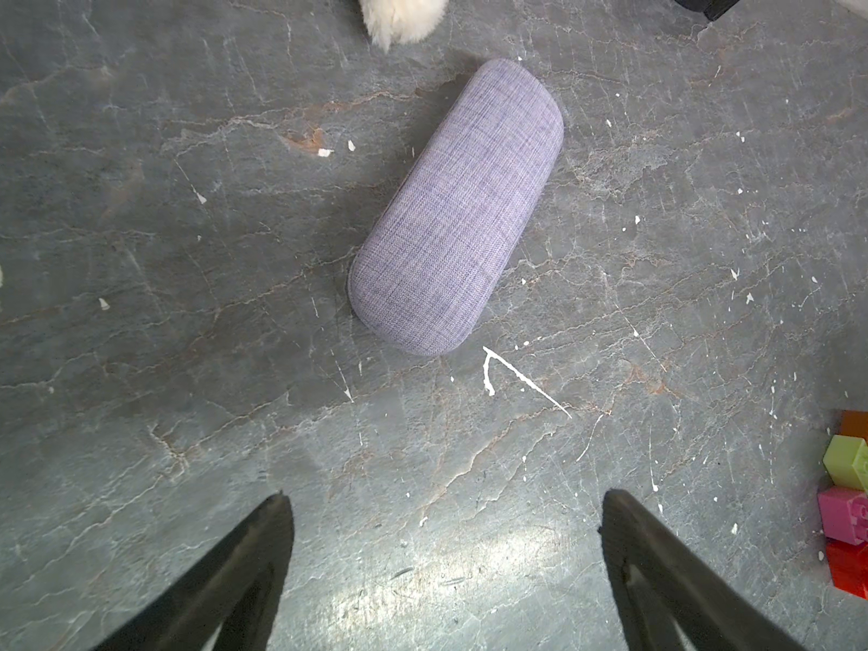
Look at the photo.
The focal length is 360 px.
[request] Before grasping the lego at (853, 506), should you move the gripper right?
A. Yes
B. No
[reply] A
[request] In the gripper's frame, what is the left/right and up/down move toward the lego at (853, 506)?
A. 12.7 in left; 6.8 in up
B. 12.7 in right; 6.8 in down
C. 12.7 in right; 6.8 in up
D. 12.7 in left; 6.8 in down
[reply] B
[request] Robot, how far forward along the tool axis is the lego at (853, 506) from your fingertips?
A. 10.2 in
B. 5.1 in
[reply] B
